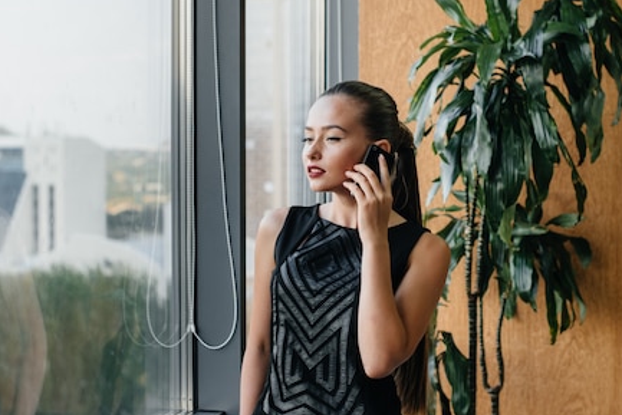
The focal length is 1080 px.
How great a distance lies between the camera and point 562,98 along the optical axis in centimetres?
335

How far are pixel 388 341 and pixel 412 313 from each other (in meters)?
0.10

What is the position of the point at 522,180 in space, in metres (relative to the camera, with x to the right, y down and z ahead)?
(0.62, -0.08, 3.21)

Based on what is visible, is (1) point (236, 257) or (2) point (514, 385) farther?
(2) point (514, 385)

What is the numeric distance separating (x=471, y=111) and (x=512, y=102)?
122mm

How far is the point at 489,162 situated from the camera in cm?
316

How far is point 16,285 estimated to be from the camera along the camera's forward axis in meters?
1.87

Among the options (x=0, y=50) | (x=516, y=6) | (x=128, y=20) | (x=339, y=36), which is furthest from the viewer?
(x=339, y=36)

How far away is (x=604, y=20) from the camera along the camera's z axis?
3302mm

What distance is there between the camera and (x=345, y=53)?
418 centimetres

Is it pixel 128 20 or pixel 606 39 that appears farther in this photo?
pixel 606 39

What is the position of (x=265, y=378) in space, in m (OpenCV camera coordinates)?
(-0.08, 0.30, 1.90)

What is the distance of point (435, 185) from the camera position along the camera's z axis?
11.6ft

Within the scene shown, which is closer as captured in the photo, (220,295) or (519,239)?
(220,295)

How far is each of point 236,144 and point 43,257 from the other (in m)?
0.82

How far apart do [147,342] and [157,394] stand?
15cm

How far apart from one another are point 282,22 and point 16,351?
1.91m

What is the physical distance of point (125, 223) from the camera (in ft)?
7.71

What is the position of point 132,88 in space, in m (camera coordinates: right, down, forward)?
(-0.40, -0.27, 2.42)

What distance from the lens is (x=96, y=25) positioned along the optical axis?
2.23 meters

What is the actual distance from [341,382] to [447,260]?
27 cm

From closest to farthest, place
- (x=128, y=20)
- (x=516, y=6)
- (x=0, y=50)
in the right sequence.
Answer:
(x=0, y=50), (x=128, y=20), (x=516, y=6)

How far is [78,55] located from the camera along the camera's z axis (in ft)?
7.02
